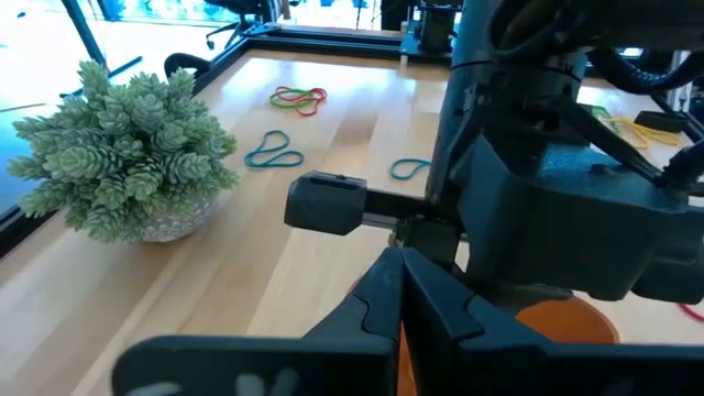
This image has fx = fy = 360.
Q1. So is the surface at (328, 64) further from the camera than 60 inches, would you say? Write 1 for yes and 0 for no.
A1. 0

Q2. please estimate depth for the surface at (498, 369)
A2. 1.7 inches

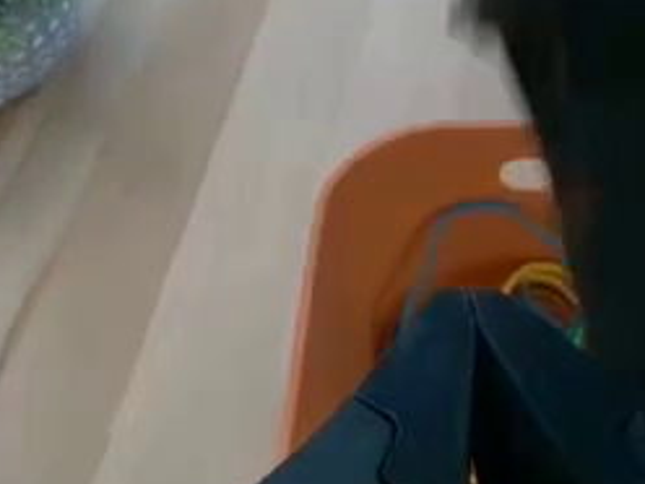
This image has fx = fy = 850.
Q3. So is the surface at (313, 191) further from the camera than 8 inches, would you say? Write 1 for yes and 0 for no.
A3. 1

Q4. please estimate depth for the surface at (310, 323)
A4. 8.2 inches

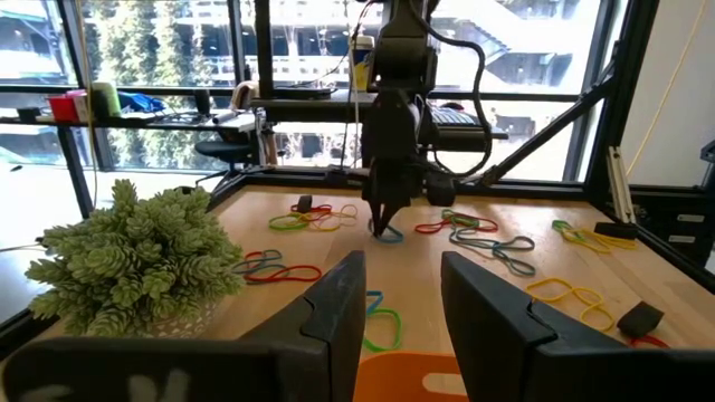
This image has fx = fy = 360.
Q5. So is the surface at (181, 38) further from the camera than 60 inches, would you say? Write 1 for yes and 0 for no.
A5. 1

Q6. please estimate depth for the surface at (179, 299)
A6. 11.0 inches

